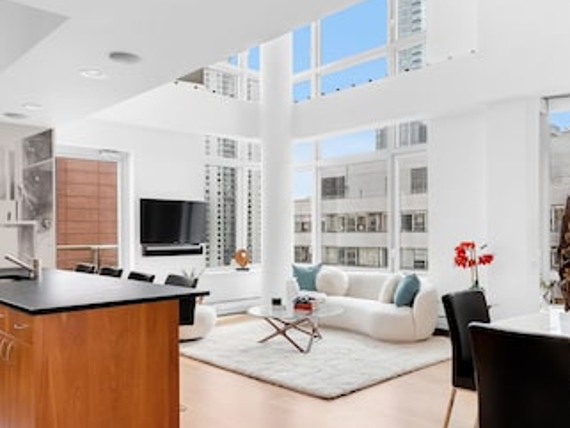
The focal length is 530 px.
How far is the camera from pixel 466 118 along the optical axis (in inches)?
242

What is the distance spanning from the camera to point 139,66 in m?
3.60

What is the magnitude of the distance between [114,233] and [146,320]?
4325mm

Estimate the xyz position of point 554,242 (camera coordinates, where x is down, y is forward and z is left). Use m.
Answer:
(0.30, 5.33, -2.82)

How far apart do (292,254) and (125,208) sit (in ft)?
7.53

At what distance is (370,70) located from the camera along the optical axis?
292 inches

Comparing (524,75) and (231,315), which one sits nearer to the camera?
(524,75)

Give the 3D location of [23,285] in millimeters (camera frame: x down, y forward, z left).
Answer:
(480, 3709, 1729)

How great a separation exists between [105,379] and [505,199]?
168 inches

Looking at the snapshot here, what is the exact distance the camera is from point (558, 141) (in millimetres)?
5337

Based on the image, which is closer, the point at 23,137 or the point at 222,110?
the point at 23,137

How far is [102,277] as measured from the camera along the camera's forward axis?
4184mm

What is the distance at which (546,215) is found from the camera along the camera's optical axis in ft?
17.4

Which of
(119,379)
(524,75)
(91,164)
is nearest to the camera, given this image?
(119,379)

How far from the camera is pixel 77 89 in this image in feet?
13.8

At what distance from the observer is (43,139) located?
18.5 ft

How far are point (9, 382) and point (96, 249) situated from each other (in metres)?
4.05

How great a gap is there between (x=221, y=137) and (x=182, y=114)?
2.97 ft

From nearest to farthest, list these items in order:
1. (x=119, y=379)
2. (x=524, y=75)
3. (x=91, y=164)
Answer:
(x=119, y=379) → (x=524, y=75) → (x=91, y=164)

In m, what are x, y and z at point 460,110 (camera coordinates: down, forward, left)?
(-1.18, 6.03, -2.04)

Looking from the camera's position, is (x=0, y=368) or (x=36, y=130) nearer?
(x=0, y=368)

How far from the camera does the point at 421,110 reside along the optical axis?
6190 mm

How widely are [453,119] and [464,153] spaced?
437 millimetres
